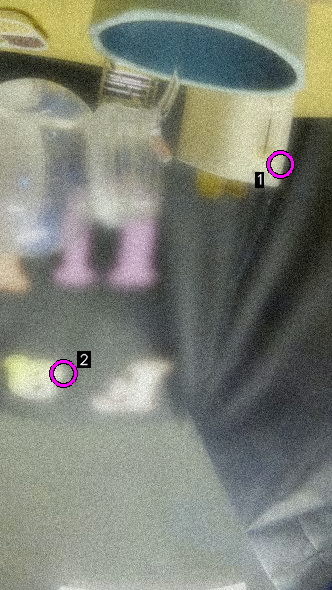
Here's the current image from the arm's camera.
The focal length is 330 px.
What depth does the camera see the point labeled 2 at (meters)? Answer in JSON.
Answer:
{"answer_m": 1.102}
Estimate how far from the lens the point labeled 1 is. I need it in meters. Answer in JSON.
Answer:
{"answer_m": 0.449}
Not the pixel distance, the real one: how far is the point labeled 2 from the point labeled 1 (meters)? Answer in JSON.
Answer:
{"answer_m": 1.015}
